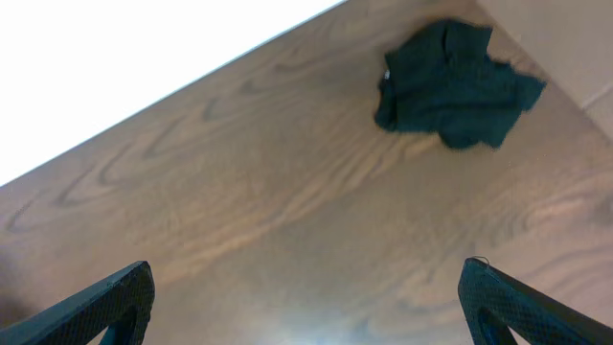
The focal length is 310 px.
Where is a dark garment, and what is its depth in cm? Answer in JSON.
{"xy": [456, 94], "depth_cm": 47.4}
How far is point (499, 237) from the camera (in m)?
0.46
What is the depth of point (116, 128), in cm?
63.4
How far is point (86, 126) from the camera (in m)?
0.61
